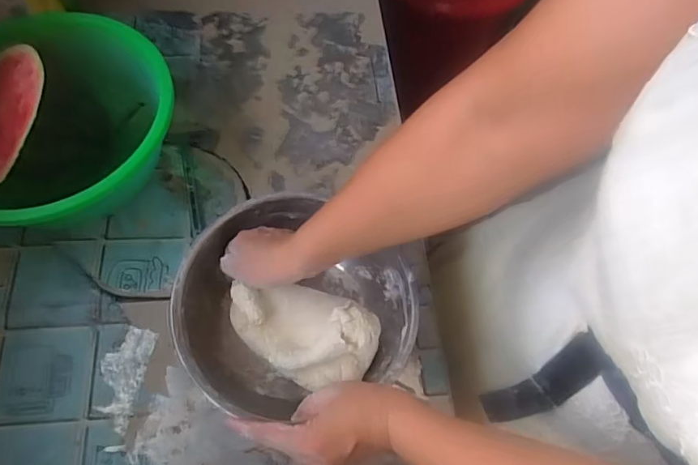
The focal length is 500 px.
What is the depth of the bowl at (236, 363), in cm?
53.0
